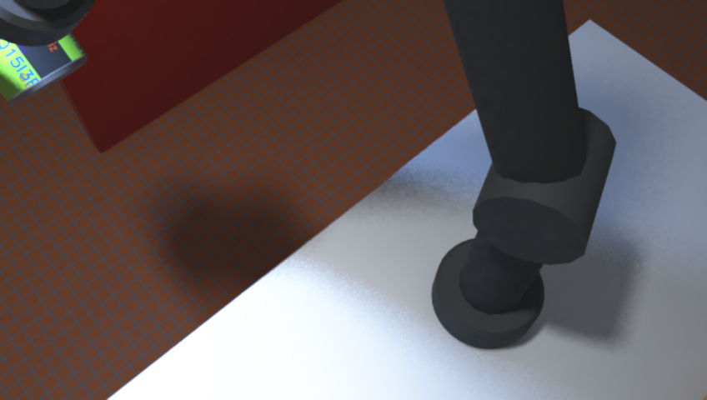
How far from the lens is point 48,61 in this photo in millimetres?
531

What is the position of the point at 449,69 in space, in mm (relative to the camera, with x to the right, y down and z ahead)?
(238, -322, 1676)

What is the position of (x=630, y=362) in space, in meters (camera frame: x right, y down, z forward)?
(0.234, 0.138, 0.573)

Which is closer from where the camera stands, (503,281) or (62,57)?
(503,281)

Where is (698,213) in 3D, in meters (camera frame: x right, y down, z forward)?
(0.329, 0.013, 0.648)

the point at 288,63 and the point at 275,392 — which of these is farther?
the point at 288,63

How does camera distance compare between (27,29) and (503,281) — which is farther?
(503,281)

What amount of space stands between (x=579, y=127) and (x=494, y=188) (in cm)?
5.9

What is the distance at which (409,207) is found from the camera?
642 millimetres

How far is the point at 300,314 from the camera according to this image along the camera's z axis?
1.922 feet

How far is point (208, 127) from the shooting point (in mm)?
1568

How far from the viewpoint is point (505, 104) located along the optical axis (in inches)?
13.46

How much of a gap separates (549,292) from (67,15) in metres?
0.44

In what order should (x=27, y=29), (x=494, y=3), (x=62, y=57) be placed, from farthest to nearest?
1. (x=62, y=57)
2. (x=27, y=29)
3. (x=494, y=3)

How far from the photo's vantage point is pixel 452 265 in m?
0.57

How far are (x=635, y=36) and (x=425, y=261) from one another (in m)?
1.40

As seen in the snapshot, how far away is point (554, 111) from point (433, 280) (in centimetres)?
27.5

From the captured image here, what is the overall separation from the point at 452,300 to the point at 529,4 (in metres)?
0.31

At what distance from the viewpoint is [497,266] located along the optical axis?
482 millimetres

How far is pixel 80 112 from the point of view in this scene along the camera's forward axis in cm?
138.8

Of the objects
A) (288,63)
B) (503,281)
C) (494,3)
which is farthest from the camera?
(288,63)

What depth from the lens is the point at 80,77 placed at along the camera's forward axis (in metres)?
1.32

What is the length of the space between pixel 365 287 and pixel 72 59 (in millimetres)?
309
